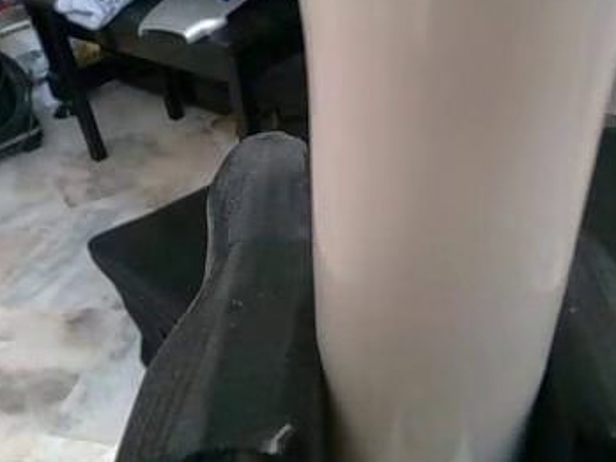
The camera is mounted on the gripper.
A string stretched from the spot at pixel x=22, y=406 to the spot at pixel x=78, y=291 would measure 27.1cm.
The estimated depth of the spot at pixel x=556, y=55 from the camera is 6.2cm.
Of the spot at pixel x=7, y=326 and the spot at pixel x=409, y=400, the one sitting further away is the spot at pixel x=7, y=326.
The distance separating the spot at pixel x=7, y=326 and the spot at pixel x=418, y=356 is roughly 141.3cm.
